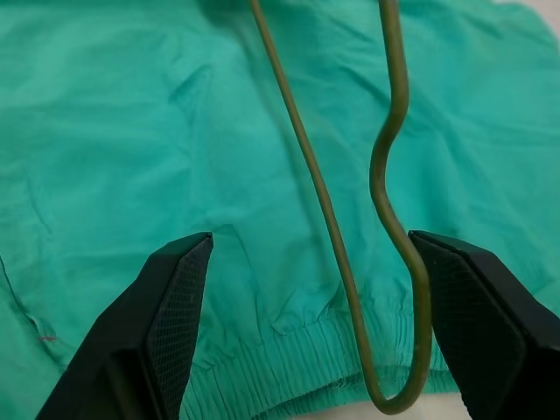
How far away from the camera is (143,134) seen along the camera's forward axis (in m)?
0.190

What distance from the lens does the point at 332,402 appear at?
0.156 meters

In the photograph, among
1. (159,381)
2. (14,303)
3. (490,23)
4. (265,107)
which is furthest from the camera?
(490,23)

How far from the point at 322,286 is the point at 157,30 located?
0.183 metres

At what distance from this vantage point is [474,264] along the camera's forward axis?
7.3cm

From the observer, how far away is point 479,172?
0.716ft

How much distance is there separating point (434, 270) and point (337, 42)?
0.186 metres

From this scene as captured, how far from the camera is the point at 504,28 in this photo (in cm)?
28.3

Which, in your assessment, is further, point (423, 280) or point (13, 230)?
point (13, 230)

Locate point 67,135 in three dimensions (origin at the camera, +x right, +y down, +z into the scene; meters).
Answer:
(-0.110, -0.040, 0.180)

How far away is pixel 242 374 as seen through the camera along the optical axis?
150 mm

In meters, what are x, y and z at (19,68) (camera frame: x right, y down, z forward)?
(-0.141, -0.078, 0.186)

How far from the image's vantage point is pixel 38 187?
0.167 meters

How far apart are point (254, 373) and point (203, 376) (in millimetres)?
22

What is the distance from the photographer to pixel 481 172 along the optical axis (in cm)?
21.9

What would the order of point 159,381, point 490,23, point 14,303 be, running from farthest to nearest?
point 490,23 > point 14,303 > point 159,381

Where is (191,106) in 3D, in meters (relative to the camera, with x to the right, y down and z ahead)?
(-0.049, -0.059, 0.196)

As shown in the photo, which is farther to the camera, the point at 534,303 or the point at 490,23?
the point at 490,23

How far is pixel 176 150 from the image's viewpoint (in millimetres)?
189

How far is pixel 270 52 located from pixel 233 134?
2.50 inches

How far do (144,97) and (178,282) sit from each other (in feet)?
0.513
